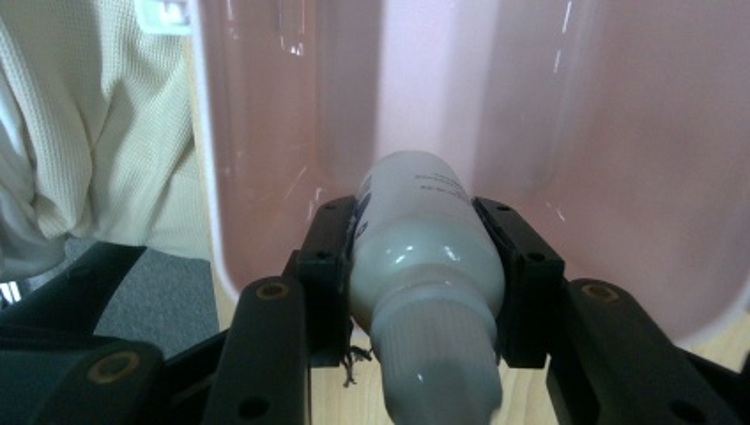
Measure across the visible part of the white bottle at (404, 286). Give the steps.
Physical size ≈ 3.1 cm
Endpoints: (351, 286), (503, 286)
Size in the image = 503 − 351 = 152 px
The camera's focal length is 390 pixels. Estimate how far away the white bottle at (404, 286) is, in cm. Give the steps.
Depth = focal length × physical size / size in the image = 390 × 3.1 / 152 = 8.0 cm
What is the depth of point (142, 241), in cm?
31.2
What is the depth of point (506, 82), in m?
0.208
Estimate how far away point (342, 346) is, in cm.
8.2
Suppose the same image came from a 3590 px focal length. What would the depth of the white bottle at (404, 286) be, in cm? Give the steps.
Depth = focal length × physical size / size in the image = 3590 × 3.1 / 152 = 73.2 cm
